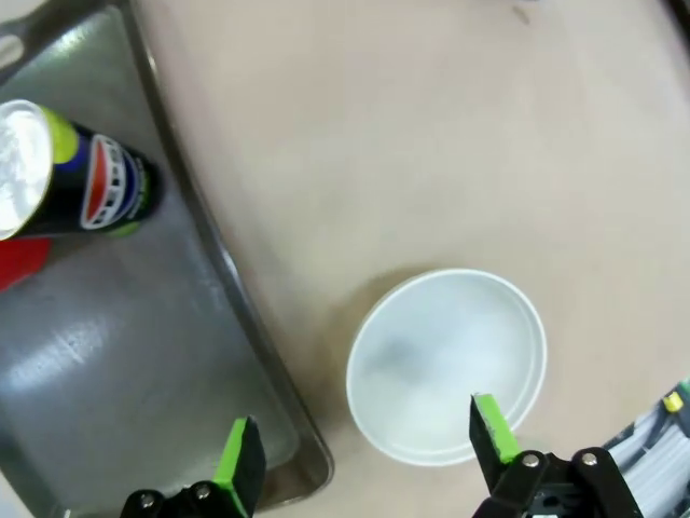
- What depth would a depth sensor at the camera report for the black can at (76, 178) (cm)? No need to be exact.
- 12 centimeters from the camera.
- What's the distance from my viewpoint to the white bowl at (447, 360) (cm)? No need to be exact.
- Depth: 24 centimeters.
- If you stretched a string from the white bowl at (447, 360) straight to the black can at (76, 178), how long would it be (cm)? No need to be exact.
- ~22 centimeters
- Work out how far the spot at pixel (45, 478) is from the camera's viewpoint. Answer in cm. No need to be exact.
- Looks like 23 centimeters.
